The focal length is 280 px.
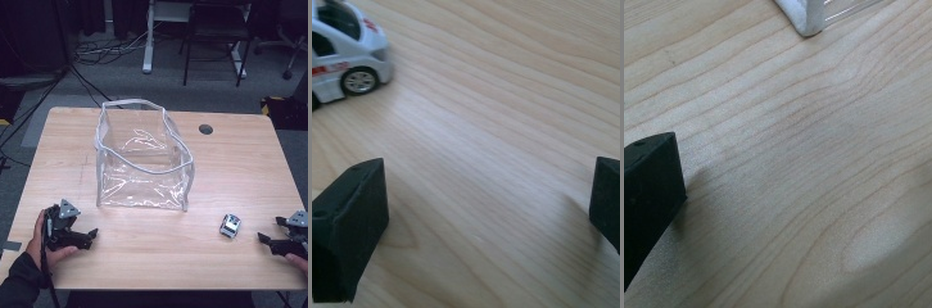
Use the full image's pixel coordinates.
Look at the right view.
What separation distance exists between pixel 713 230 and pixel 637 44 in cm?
8.8

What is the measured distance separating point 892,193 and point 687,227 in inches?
2.82

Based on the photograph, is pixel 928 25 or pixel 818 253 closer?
pixel 818 253

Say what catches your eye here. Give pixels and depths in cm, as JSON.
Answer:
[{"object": "bag", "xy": [805, 18], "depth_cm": 11.6}]

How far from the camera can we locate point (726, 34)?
0.124 m

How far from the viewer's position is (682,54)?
0.122 m

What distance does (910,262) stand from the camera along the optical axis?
88 millimetres

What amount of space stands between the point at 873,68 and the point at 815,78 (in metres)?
0.025

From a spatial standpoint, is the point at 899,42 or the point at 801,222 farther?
the point at 899,42

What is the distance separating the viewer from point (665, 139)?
3.11 inches

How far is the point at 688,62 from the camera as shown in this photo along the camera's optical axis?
0.120 m

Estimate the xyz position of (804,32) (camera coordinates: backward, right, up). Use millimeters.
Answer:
(-120, 12, 52)

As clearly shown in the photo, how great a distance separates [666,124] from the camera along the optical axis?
0.111 m

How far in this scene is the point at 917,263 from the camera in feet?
0.288

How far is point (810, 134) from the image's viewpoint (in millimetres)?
106

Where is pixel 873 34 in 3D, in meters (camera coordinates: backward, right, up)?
(-0.120, 0.042, 0.053)

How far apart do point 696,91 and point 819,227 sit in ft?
0.236
